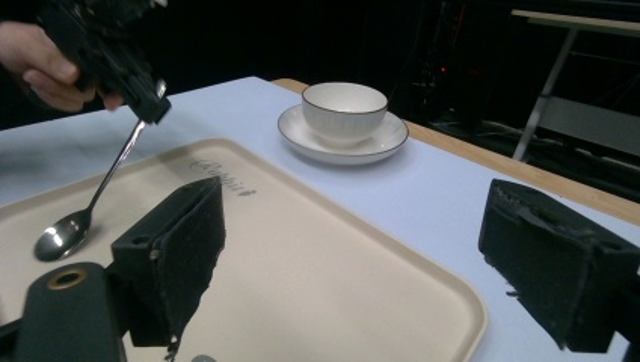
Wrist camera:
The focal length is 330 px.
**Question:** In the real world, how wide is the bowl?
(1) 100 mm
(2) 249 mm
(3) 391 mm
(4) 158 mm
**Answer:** 1

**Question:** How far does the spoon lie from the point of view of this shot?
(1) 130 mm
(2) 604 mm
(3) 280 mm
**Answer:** 3

